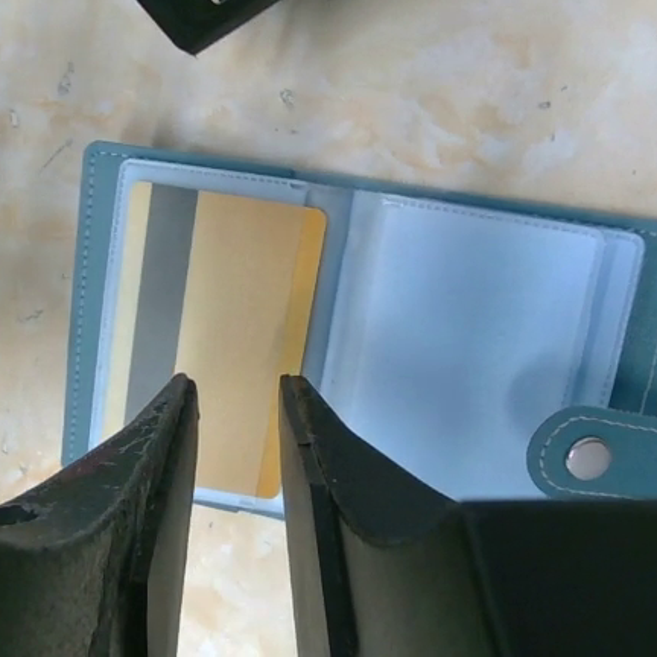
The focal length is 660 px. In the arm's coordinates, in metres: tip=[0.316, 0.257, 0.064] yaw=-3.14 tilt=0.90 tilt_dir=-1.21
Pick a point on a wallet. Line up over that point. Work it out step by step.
Wallet: pixel (473, 314)
Where the gripper would land: (308, 359)
Offset right in the picture ≈ 0.048 m
Offset up in the picture ≈ 0.016 m
Picture right, in the arm's axes = (cos(yaw), sin(yaw)) = (cos(-3.14), sin(-3.14)) = (-1.000, -0.002)
Picture up, in the arm's axes = (-sin(yaw), cos(yaw)) = (0.002, -1.000)
Move = offset right · picture right + offset up · picture up = 0.048 · (-1.000, -0.002) + 0.016 · (0.002, -1.000) = (-0.048, -0.016) m
Target = tip + move = (0.316, 0.257) + (-0.048, -0.016) = (0.268, 0.241) m
Distance to move = √((-0.048)² + (-0.016)²) = 0.051 m
Already lined up (within 0.02 m)? 0.051 ≥ 0.02, so no
